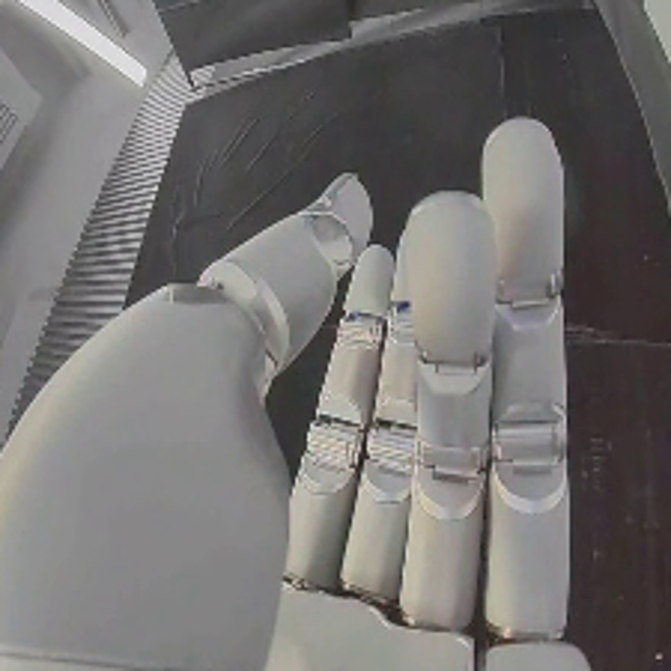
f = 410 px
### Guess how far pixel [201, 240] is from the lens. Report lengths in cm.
119.7 centimetres

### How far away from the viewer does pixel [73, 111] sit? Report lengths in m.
1.834 metres

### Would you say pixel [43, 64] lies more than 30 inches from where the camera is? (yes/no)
yes

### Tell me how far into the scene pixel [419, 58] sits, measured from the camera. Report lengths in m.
1.134 metres

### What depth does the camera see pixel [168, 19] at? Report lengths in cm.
112.4 centimetres

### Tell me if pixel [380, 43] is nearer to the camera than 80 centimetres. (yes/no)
no

